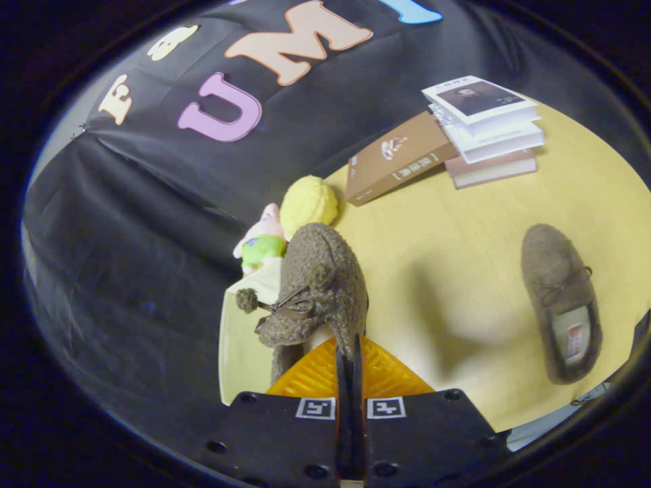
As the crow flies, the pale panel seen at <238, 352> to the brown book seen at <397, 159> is 21.6 in.
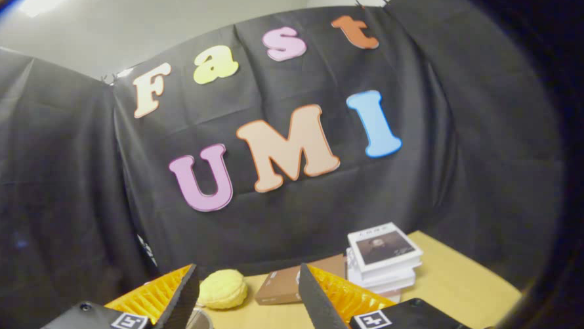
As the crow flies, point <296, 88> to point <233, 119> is 12.7 in.
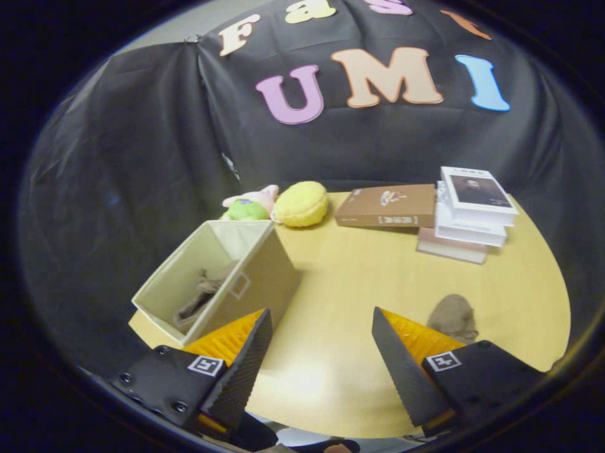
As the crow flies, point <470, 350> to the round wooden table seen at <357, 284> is 14.0 in.
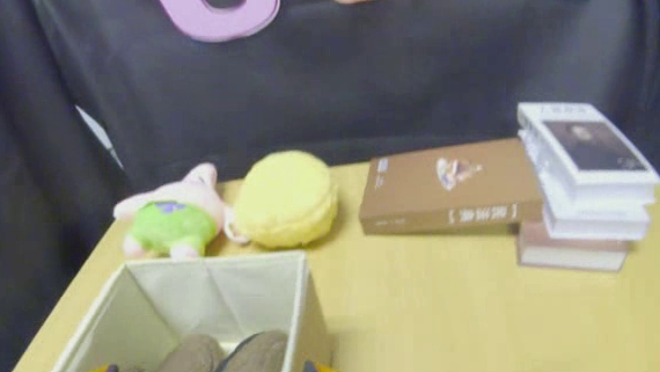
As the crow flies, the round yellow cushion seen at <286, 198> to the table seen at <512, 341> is 14.9 in.
